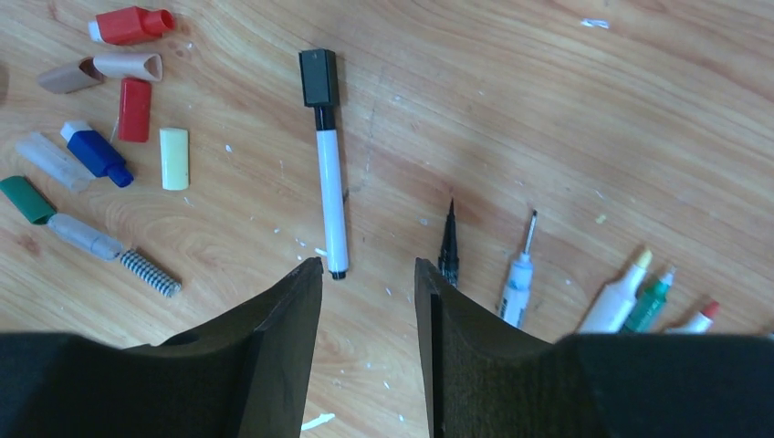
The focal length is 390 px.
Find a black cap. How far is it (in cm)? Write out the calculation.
Pixel: (315, 59)
Opposite edges: (316, 49), (321, 105)
Apparent size = sqrt((321 - 316)^2 + (105 - 49)^2) = 56 px
True size ≈ 2.3 cm
Distance = focal length * true size / apparent size = 390 * 2.3 / 56 = 16.0 cm
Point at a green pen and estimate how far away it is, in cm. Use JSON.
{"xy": [652, 301], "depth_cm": 16.0}
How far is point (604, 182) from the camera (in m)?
0.160
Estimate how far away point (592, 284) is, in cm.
17.1
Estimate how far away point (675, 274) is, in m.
0.162
